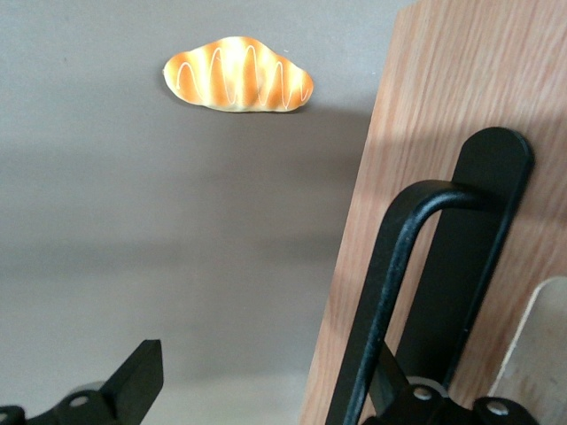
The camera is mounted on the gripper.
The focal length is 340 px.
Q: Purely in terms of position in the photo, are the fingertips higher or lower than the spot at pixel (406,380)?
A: In the photo, the fingertips appear higher than the spot at pixel (406,380).
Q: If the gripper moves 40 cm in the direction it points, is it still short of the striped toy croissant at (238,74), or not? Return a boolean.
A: False
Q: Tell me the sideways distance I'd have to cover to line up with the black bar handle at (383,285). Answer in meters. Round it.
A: Looks like 0.04 m to the right.
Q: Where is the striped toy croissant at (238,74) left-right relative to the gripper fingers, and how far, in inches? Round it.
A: 1 in to the left, approximately.
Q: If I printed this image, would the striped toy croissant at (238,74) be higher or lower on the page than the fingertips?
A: The striped toy croissant at (238,74) is higher in the image.
